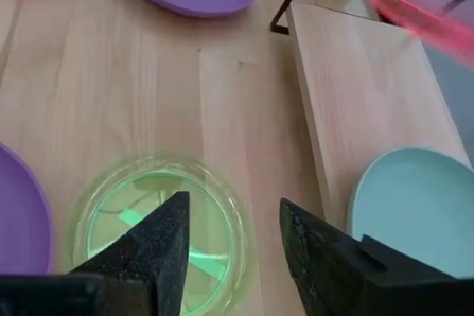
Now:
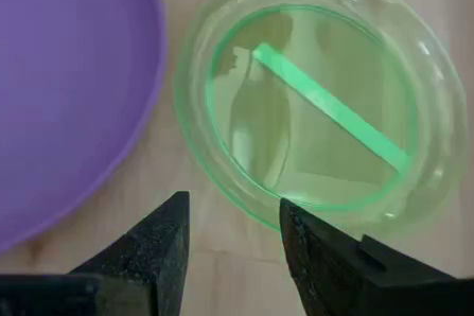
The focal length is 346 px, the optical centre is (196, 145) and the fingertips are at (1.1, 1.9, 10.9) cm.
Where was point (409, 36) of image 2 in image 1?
[223, 194]
